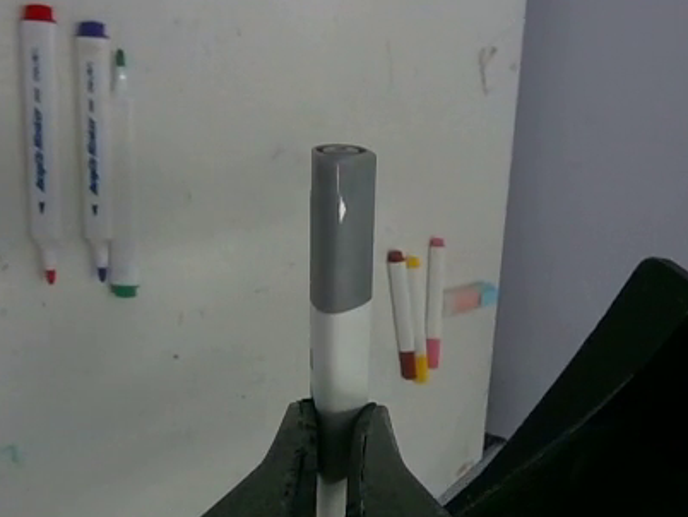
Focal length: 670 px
<question>Give me the range from the camera to the point at (435, 416). Give it in centimeters.</question>
<answer>64.6 centimeters</answer>
<question>Depth reading at the point at (190, 196)? Give it in centimeters.</question>
<answer>35.6 centimeters</answer>
<question>Does the camera see the point at (507, 314) from a shorter distance than the point at (93, 40)? (Y/N)</question>
<answer>N</answer>
<question>If I'm looking through this camera, how far away is the point at (462, 344)? Give it in centimeters.</question>
<answer>67.5 centimeters</answer>
<question>Of the point at (474, 379) and the point at (113, 423), which lies nearer to the camera?</question>
<answer>the point at (113, 423)</answer>
<question>Now find how far the point at (462, 344) is from the point at (435, 416). Give it in centimeters.</question>
<answer>8.0 centimeters</answer>
